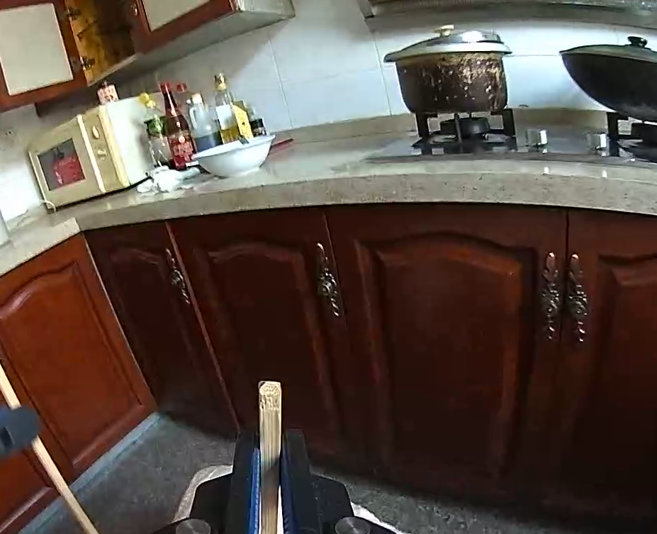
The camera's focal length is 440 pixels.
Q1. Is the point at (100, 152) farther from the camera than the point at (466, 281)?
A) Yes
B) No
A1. A

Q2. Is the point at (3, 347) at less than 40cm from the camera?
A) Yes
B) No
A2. B

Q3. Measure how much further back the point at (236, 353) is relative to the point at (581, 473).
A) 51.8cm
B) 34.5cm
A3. B

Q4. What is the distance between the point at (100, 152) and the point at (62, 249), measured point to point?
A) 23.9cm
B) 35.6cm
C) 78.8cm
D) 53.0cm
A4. B

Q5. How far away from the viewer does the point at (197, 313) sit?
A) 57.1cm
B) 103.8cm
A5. B

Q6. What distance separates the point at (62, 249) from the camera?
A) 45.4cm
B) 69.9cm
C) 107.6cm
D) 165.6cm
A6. C

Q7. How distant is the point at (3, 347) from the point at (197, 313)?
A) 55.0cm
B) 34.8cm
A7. A

